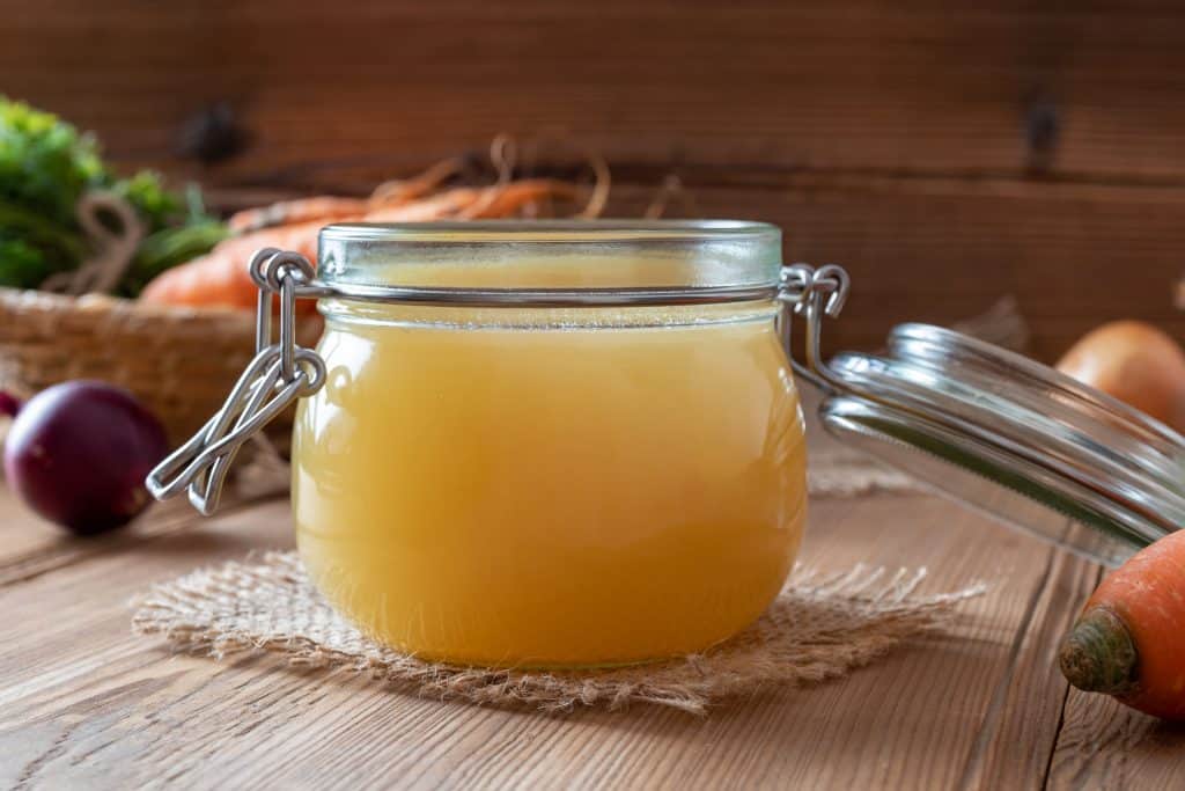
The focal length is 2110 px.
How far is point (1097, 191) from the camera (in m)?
0.820
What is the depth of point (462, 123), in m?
0.851
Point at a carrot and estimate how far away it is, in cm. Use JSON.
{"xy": [300, 236], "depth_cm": 68.2}
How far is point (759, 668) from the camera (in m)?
0.413
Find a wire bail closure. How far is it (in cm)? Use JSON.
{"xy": [306, 366], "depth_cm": 42.3}
